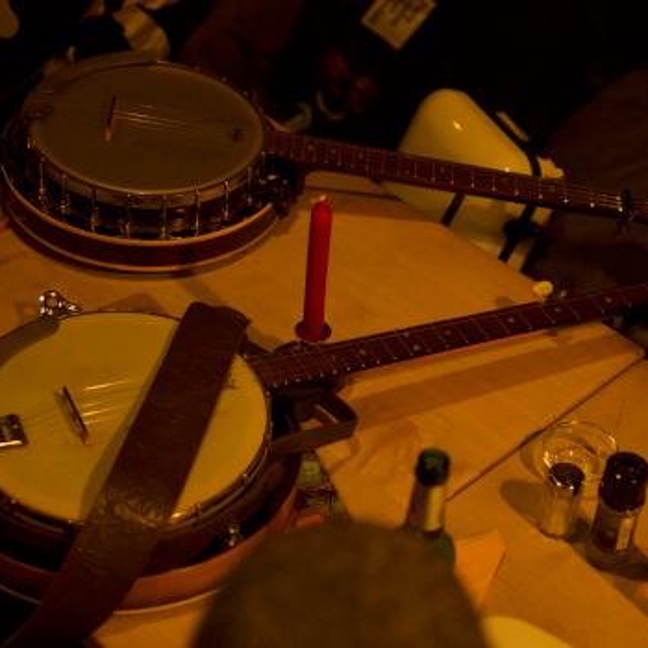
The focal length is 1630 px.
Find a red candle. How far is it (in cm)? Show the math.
Location: (317, 273)
Opposite edges: (311, 341), (323, 197)
Size in the image = sqrt((323 - 311)**2 + (341 - 197)**2) = 144 px
Real size ~ 13.7 cm
Depth = focal length * real size / size in the image = 1630 * 13.7 / 144 = 155.1 cm
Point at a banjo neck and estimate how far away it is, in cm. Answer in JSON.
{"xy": [454, 334], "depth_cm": 157.8}
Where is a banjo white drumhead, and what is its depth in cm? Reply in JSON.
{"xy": [108, 413], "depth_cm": 140.1}
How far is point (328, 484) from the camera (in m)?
1.468
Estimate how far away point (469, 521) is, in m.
1.466
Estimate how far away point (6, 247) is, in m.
1.710
